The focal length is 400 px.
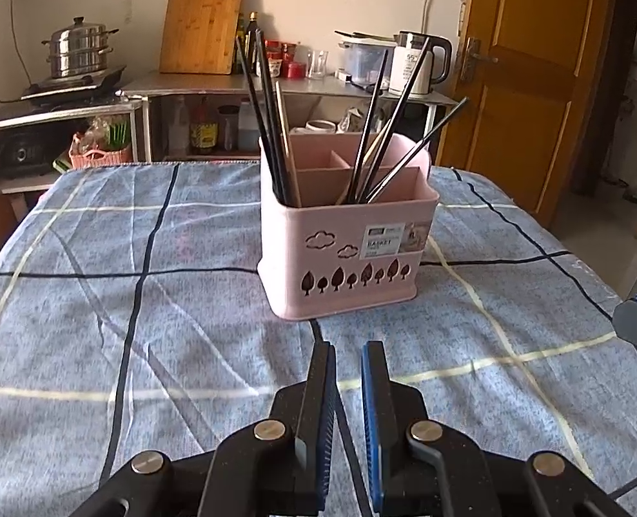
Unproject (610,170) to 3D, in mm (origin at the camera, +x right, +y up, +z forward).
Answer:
(2608, 789, 2799)

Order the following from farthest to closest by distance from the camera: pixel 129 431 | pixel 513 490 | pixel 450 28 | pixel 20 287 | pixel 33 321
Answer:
pixel 450 28, pixel 20 287, pixel 33 321, pixel 129 431, pixel 513 490

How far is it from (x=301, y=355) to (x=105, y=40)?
4.781 feet

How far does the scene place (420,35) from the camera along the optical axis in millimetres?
1189

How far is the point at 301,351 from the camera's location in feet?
1.048

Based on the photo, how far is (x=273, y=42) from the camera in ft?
4.802

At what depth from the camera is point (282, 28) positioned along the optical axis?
147.4cm

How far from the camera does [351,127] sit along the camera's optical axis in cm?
160.9

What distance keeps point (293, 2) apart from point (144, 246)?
1460 millimetres

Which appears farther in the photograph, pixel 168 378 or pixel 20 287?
pixel 20 287

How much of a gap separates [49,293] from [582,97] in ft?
6.784

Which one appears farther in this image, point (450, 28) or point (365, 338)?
point (450, 28)

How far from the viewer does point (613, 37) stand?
205.2cm

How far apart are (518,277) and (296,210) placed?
0.292 m

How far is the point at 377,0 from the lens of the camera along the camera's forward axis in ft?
4.781

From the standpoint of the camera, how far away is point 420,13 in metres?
1.511

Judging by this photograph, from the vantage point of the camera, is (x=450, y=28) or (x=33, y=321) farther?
(x=450, y=28)

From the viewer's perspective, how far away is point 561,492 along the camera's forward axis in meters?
0.056

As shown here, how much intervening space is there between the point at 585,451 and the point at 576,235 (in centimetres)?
241.8

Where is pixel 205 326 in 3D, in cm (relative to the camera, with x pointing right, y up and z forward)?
(-9.8, -5.8, 32.8)

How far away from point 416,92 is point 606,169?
8.782 ft

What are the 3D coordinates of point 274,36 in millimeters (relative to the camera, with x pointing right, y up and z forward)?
(-201, 937, 1487)

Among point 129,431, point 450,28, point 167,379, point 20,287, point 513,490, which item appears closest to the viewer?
point 513,490
